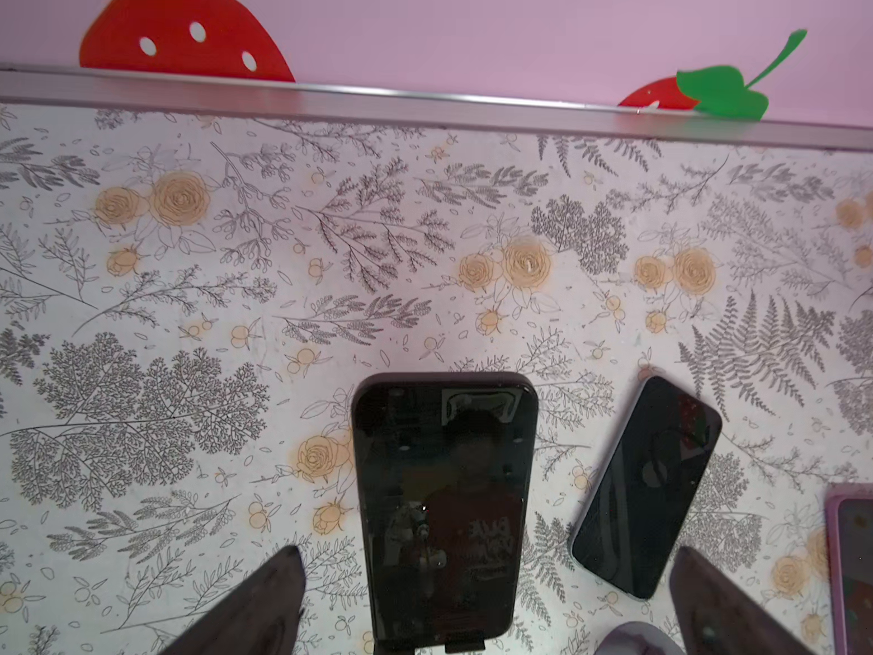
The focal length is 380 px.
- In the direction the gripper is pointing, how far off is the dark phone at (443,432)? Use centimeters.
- approximately 5.0 cm
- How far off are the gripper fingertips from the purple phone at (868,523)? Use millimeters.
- approximately 359 mm
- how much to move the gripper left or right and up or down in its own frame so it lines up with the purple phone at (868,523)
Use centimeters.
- 29.2 cm to the right, 15.6 cm down
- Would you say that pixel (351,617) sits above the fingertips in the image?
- no
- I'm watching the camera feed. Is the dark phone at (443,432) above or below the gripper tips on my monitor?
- above
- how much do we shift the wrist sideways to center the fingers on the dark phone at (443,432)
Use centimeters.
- 1.8 cm to the left
